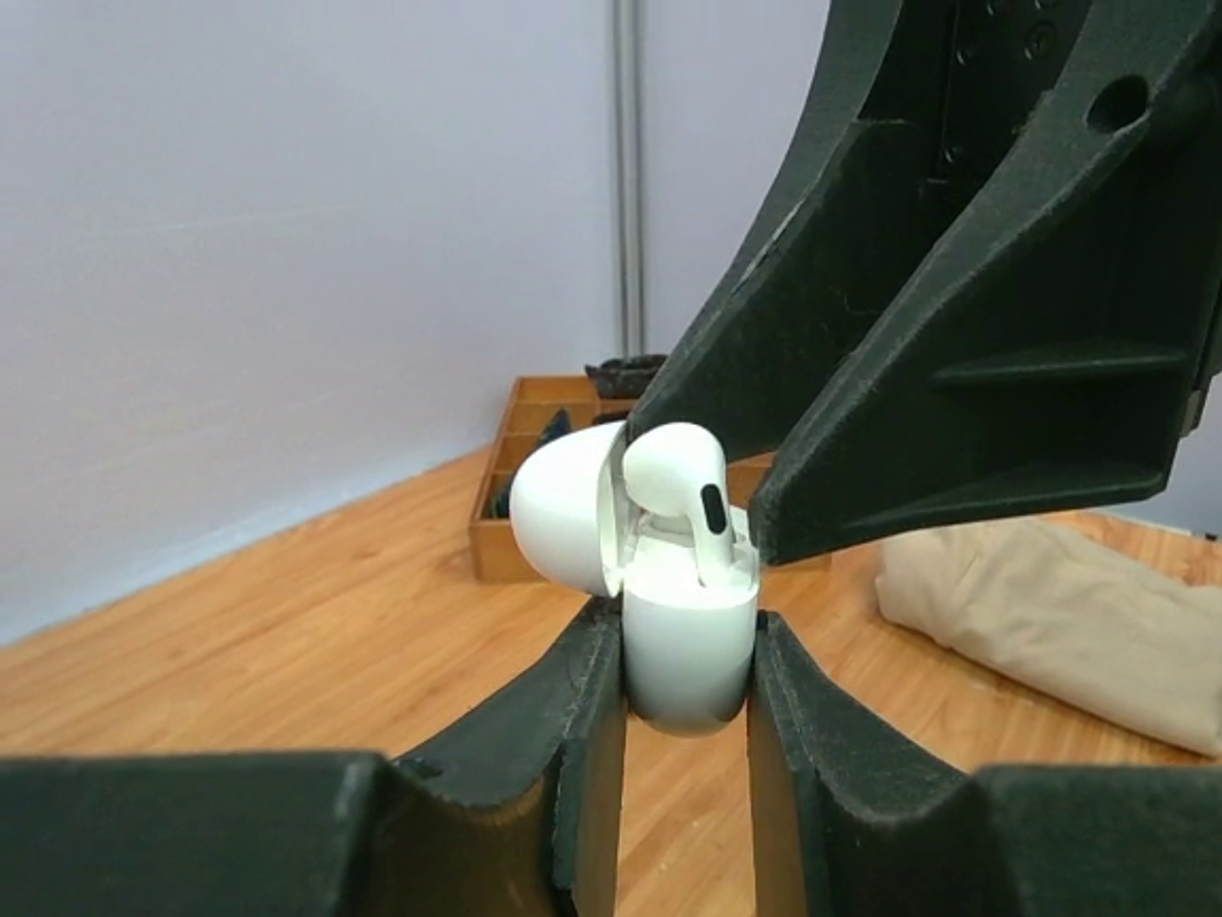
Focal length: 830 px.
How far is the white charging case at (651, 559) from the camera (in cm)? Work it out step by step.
Physical span: about 4.7 cm
Endpoints: (564, 436), (745, 691)
Span in the image = sqrt((745 - 564)^2 + (691 - 436)^2) = 313 px
Depth = focal length * physical span / span in the image = 830 * 4.7 / 313 = 12.5 cm
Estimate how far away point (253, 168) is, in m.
0.610
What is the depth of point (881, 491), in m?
0.123
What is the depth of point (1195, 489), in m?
0.740
